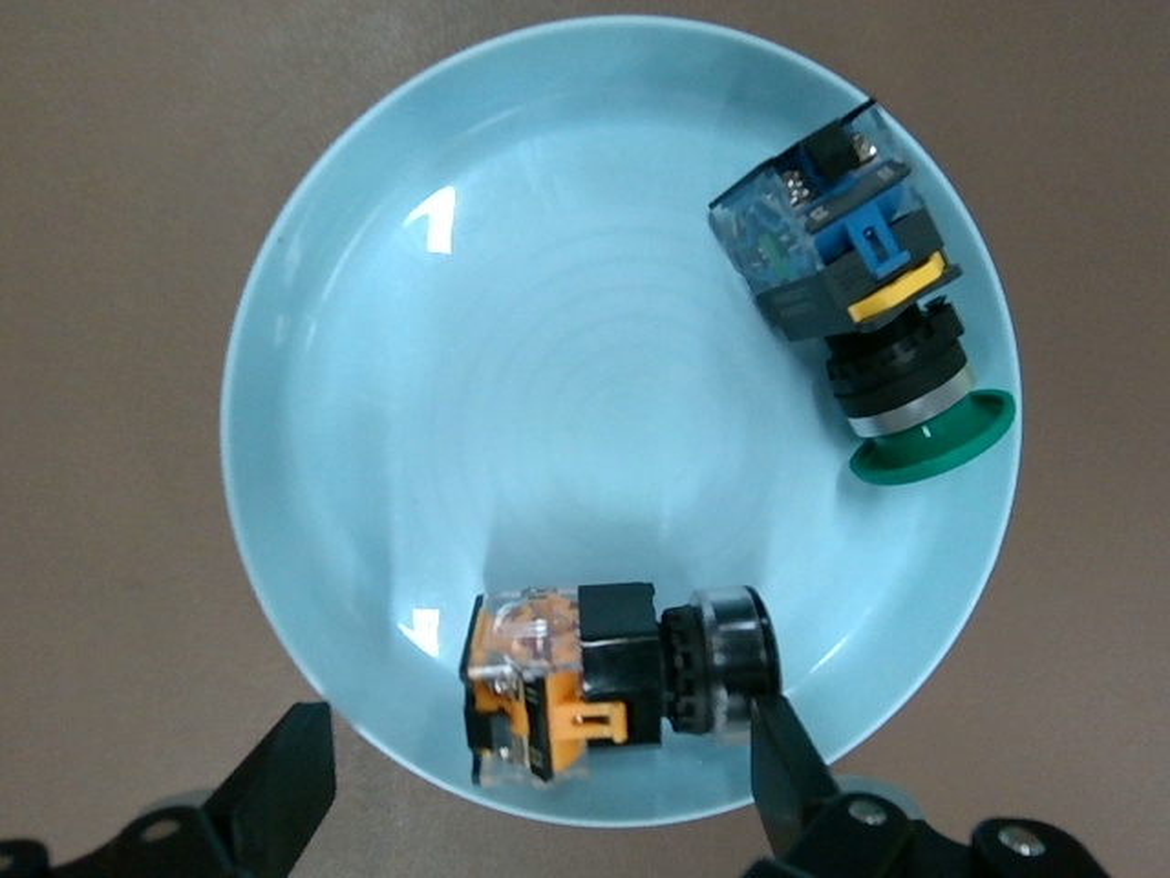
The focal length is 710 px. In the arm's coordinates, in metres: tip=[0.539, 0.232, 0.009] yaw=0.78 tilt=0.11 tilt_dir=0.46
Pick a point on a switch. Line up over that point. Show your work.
Switch: at (604, 683)
Where the gripper would land: (546, 714)
Error right in the image: about 0.012 m
Error up in the image: about 0.013 m
Image right, in the arm's axes = (cos(yaw), sin(yaw)) = (cos(0.78), sin(0.78)) = (0.711, 0.703)
Image up, in the arm's axes = (-sin(yaw), cos(yaw)) = (-0.703, 0.711)
Move = error right * image right + error up * image up = 0.012 * (0.711, 0.703) + 0.013 * (-0.703, 0.711) = (-0.001, 0.018) m
Target = tip + move = (0.539, 0.232) + (-0.001, 0.018) = (0.538, 0.250) m
Distance to move = sqrt((-0.001)^2 + 0.018^2) = 0.018 m
Lined up before the move (within 0.02 m)? 0.018 < 0.02, so yes
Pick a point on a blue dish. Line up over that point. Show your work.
Blue dish: at (604, 366)
Where the gripper would land: (546, 714)
Error right in the image: about 0.018 m
Error up in the image: about 0.079 m
Image right, in the arm's axes = (cos(yaw), sin(yaw)) = (cos(0.78), sin(0.78)) = (0.711, 0.703)
Image up, in the arm's axes = (-sin(yaw), cos(yaw)) = (-0.703, 0.711)
Move = error right * image right + error up * image up = 0.018 * (0.711, 0.703) + 0.079 * (-0.703, 0.711) = (-0.043, 0.069) m
Target = tip + move = (0.539, 0.232) + (-0.043, 0.069) = (0.496, 0.301) m
Distance to move = sqrt((-0.043)^2 + 0.069^2) = 0.081 m
Lined up before the move (within 0.02 m)? 0.081 >= 0.02, so no
